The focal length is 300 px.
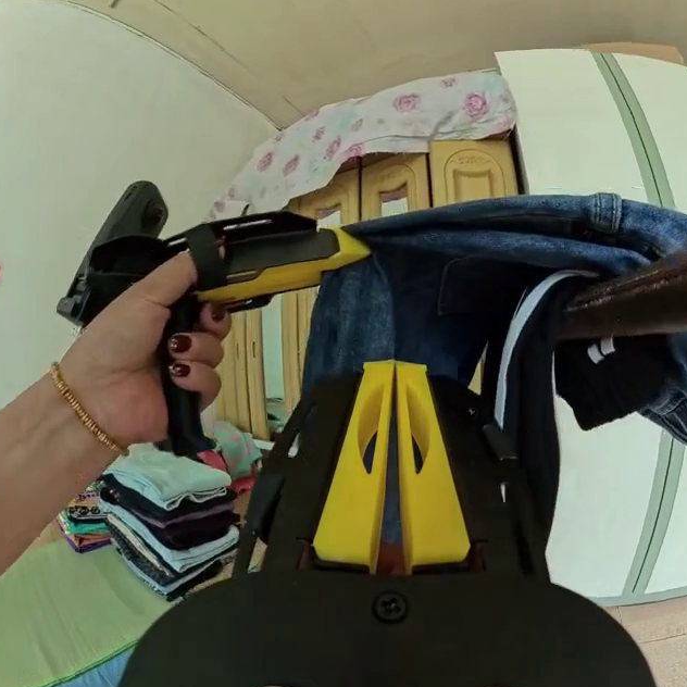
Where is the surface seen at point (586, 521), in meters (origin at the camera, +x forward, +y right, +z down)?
(0.837, 0.971, 0.718)

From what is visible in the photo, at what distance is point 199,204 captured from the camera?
75.91 inches

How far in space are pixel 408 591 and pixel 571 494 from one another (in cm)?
133.9

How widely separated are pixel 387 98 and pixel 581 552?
2307mm

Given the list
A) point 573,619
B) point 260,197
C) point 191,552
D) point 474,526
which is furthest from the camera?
point 260,197

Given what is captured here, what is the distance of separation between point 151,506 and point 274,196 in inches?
64.30

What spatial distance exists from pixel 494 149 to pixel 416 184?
39.2cm

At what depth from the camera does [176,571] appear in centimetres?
69.5

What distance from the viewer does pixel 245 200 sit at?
185.2 cm

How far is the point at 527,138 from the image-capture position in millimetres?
964

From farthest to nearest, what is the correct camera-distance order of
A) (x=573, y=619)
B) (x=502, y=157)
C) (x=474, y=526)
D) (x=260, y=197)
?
(x=260, y=197), (x=502, y=157), (x=474, y=526), (x=573, y=619)

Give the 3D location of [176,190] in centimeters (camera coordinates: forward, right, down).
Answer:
(179.2, -115.3, -103.2)

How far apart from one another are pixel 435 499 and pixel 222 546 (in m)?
1.065

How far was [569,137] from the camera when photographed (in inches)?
34.18

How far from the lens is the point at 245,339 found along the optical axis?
179.0cm

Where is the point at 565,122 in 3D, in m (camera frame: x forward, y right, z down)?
(0.866, 0.882, -0.974)

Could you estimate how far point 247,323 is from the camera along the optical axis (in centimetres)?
179.5

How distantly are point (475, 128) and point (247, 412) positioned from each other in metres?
1.882

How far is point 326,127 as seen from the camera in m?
1.478

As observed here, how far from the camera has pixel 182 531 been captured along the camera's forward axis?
0.737 m

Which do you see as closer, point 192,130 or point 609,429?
point 609,429

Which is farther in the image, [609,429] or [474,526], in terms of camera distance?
[609,429]

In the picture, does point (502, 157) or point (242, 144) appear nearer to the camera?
point (502, 157)
